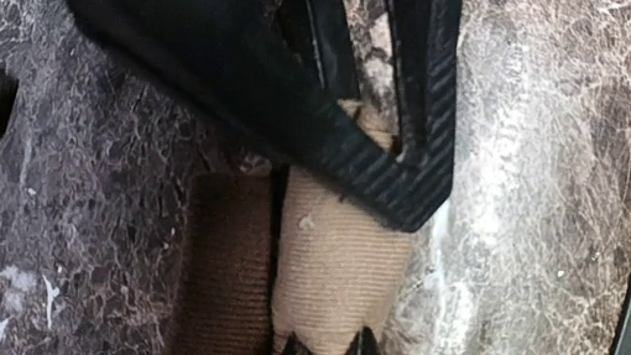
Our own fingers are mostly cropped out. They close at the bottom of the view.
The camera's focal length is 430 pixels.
left-right and up-down from the tool axis to the tan-beige sock seen at (339, 243) (millimetres; count left and up as positive):
(-1, +30)
